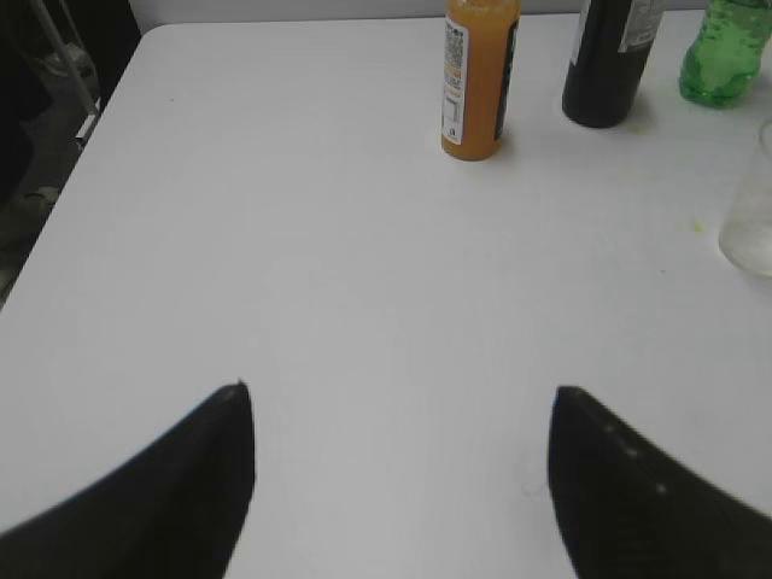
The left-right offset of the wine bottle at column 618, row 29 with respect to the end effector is 16.9 centimeters to the right.
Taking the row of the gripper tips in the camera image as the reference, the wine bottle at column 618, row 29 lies above it.
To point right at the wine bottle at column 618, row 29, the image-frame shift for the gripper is up.
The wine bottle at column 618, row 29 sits 45.1 centimeters from the camera.
